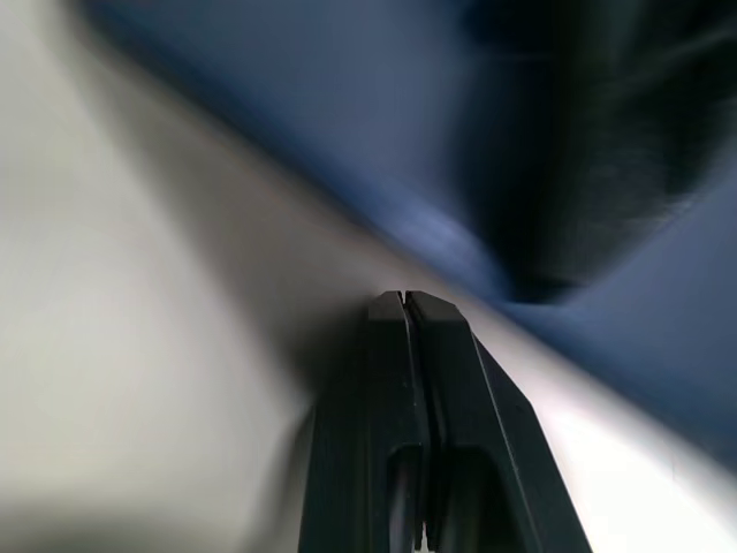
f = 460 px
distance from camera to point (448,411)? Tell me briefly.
Close to 2.4 inches.

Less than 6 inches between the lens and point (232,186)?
yes

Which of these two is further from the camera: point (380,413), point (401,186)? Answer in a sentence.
It's point (401,186).

